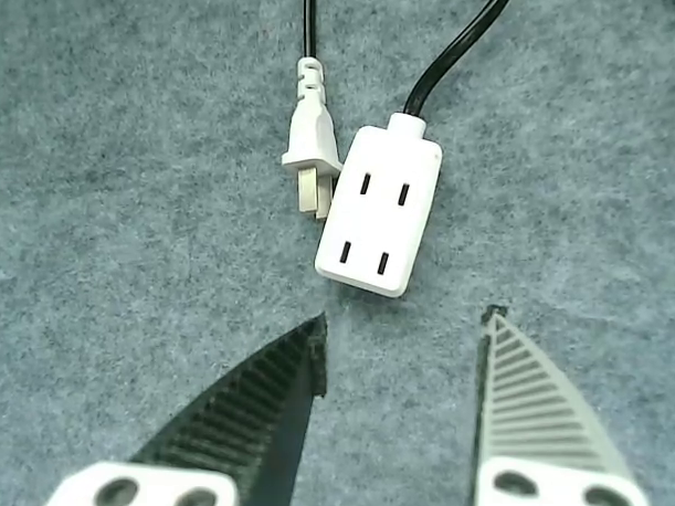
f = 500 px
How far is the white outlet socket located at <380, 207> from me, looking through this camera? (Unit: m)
roughly 0.150 m

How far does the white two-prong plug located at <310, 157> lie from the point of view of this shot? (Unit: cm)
roughly 15.1 cm

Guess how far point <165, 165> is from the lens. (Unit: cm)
roughly 18.5 cm

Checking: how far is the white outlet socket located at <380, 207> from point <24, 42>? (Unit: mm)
roughly 158 mm

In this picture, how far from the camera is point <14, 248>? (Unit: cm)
roughly 19.9 cm

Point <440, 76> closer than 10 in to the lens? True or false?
true

